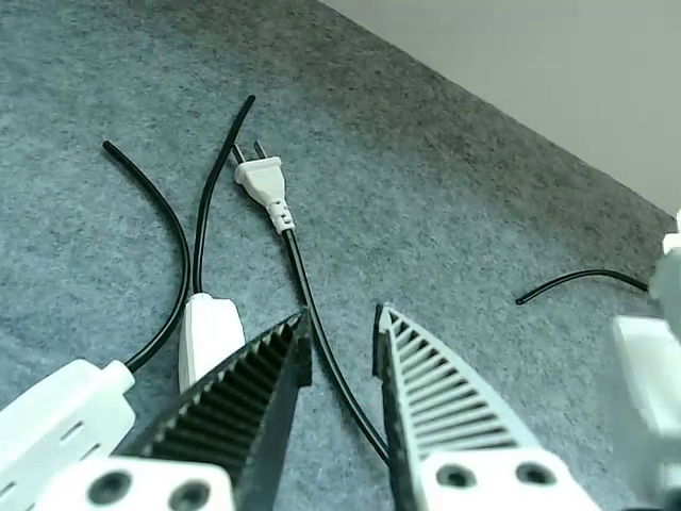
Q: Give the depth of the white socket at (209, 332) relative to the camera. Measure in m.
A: 0.173 m
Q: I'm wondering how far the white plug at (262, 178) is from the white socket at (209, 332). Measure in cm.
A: 9.2 cm
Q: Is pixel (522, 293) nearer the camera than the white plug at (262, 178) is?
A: no
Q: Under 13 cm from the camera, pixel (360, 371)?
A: no
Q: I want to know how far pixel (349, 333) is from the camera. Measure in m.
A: 0.225 m
